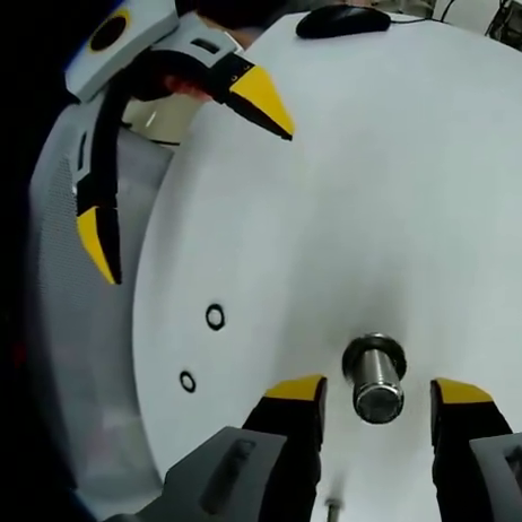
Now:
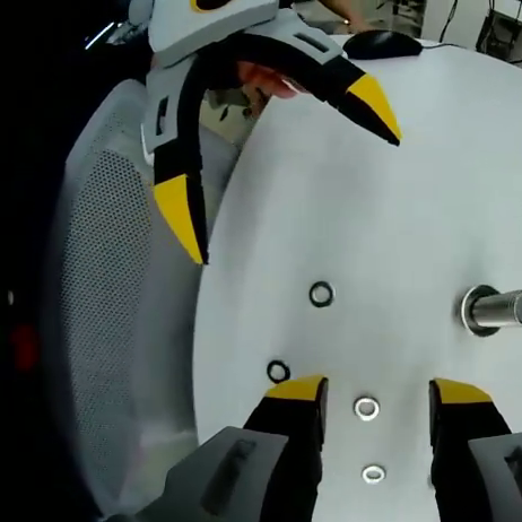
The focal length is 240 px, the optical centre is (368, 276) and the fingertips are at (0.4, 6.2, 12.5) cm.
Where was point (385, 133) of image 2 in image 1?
[276, 129]
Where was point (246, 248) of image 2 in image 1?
[172, 254]
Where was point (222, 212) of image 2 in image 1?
[153, 217]
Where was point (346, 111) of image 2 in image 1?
[239, 109]
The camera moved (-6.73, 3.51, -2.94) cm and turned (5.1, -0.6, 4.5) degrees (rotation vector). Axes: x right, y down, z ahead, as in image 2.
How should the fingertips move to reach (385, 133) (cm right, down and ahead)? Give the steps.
Same point in image 1: (276, 129)
Lens distortion: too large to triangulate
Depth by eye ≈ 13.9 cm
Right of the camera ≈ 1.2 cm
Down from the camera ≈ -9.5 cm
Offset = (right, down, depth) − fingertips = (1.2, -9.5, 13.9) − (0.4, 6.2, 12.5) = (0.8, -15.7, 1.4) cm
Between the fingers? no
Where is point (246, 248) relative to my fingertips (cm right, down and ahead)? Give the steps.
Same point in image 1: (172, 254)
Lens distortion: too large to triangulate
Depth by eye ≈ 17.9 cm
Right of the camera ≈ -10.0 cm
Down from the camera ≈ -2.4 cm
Offset = (right, down, depth) − fingertips = (-10.0, -2.4, 17.9) − (0.4, 6.2, 12.5) = (-10.4, -8.6, 5.4) cm
Between the fingers? no
